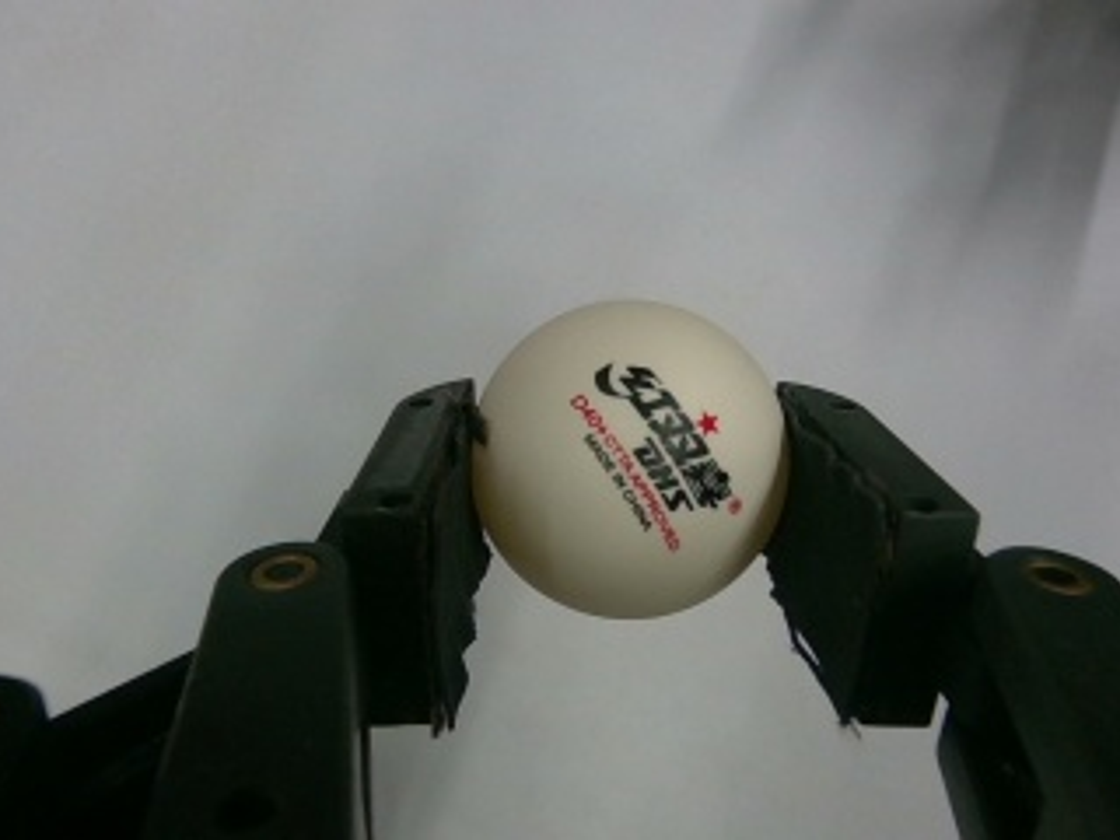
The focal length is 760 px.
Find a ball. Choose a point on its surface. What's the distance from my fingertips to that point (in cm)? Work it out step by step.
Where the fingertips would meet: at (617, 470), depth ≈ 11.4 cm
Ball: at (628, 463), depth ≈ 7.4 cm
Ahead = object depth - fingertip depth = 7.4 - 11.4 = -4.0 cm
Right of the fingertips ≈ -0.2 cm
Down from the fingertips ≈ -0.3 cm
Total distance = √(ahead² + right² + down²) = √((-4.0)² + (-0.2)² + (-0.3)²) = 4.0 cm
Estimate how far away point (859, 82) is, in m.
0.285
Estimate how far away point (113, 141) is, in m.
0.275
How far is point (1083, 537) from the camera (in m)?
0.244
